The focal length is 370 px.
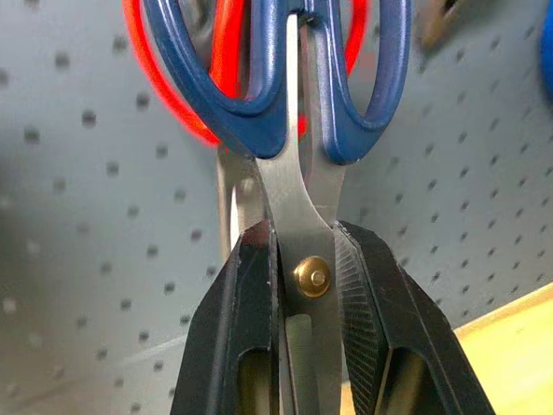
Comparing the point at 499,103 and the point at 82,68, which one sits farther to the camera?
the point at 499,103

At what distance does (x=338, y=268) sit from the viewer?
91 millimetres

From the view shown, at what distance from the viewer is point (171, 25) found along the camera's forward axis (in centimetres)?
7.2

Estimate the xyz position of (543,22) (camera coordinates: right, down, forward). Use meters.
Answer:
(0.162, -0.112, 0.223)

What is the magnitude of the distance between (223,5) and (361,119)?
0.167 ft

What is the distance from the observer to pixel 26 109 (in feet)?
0.533

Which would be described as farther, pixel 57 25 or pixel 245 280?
pixel 57 25

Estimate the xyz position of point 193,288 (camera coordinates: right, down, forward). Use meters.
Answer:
(-0.050, 0.049, 0.219)

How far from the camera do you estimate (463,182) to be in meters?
0.251

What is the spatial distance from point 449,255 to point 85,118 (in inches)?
9.97

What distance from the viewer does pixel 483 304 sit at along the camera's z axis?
306 millimetres

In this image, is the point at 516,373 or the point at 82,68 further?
the point at 516,373

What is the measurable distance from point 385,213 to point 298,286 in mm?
164

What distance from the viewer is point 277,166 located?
0.293 ft

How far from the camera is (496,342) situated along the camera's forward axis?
0.279 meters

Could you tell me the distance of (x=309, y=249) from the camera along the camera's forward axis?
9.1 cm

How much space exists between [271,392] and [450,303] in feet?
0.904

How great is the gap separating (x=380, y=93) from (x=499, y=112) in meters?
0.174

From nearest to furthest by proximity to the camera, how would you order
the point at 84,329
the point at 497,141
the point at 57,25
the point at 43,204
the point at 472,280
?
the point at 57,25 < the point at 43,204 < the point at 84,329 < the point at 497,141 < the point at 472,280

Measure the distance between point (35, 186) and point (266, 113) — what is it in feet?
0.479

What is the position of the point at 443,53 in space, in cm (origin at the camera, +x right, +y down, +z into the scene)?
(9.5, -8.8, 21.0)

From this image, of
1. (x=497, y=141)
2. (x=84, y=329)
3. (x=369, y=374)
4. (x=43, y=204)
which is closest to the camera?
(x=369, y=374)

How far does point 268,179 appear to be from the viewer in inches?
3.51
